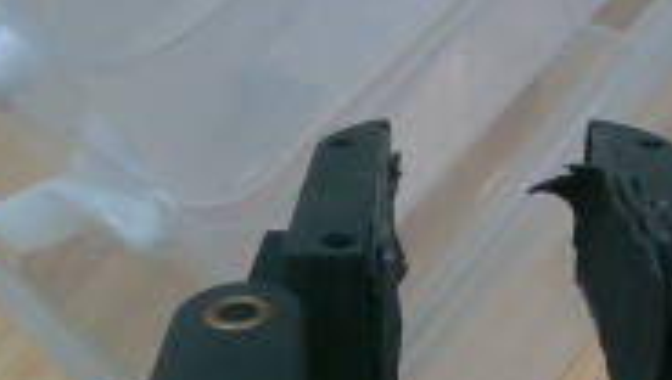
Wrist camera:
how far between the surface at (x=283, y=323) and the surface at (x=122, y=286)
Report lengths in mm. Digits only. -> 191
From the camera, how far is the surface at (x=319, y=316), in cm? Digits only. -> 8.1
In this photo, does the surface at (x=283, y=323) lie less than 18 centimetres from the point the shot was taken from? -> Yep.
